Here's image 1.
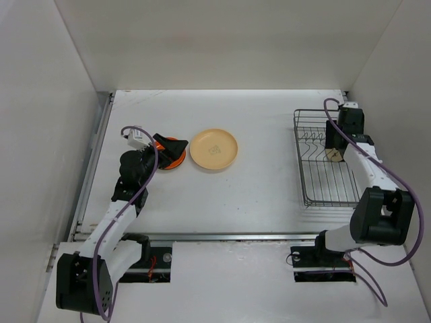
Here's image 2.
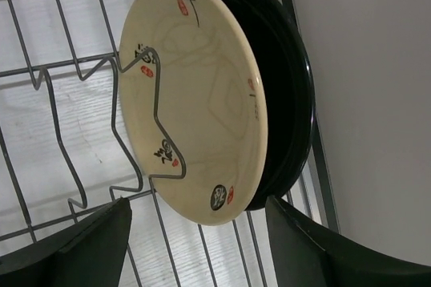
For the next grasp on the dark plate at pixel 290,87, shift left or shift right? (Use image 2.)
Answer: right
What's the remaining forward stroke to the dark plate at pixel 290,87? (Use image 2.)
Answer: 1.9 in
